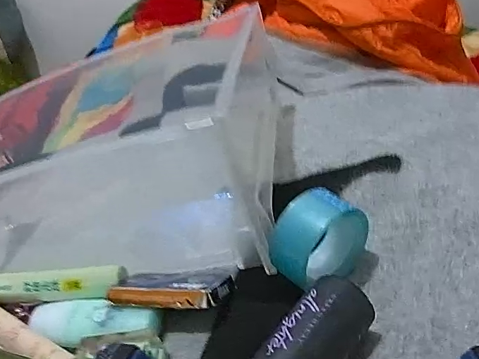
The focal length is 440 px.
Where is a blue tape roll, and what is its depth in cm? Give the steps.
Location: (319, 235)
Edges: (293, 281), (342, 199)
Span in pixels = sqrt((342 - 293)^2 + (281 - 199)^2) = 96 px
Real span: about 3.7 cm
Depth = focal length * real span / span in pixels = 440 * 3.7 / 96 = 17.0 cm
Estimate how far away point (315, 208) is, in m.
0.165
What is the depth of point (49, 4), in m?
1.485
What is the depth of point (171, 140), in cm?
14.6
